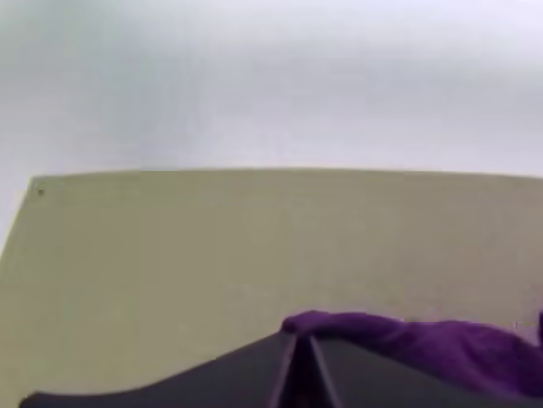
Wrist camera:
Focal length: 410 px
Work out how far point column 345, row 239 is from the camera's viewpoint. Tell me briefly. Looks like 0.378 metres.
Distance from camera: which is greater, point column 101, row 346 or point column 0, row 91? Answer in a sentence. Point column 0, row 91 is more distant.
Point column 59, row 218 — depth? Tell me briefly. Close to 0.401 metres.
